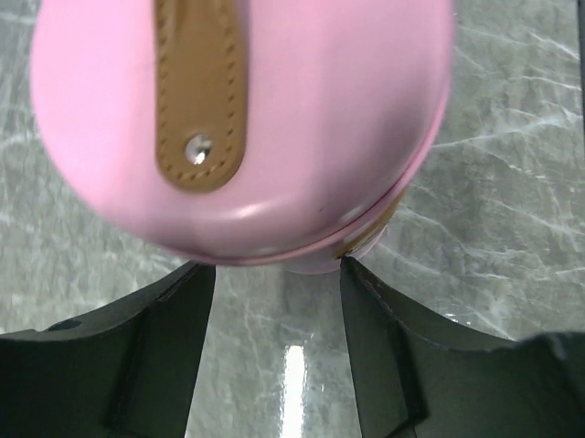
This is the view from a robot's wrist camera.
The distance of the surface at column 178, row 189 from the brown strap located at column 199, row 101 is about 0.018 m.
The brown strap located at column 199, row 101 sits 0.072 m from the camera.
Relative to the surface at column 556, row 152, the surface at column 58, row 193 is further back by 0.064 m.
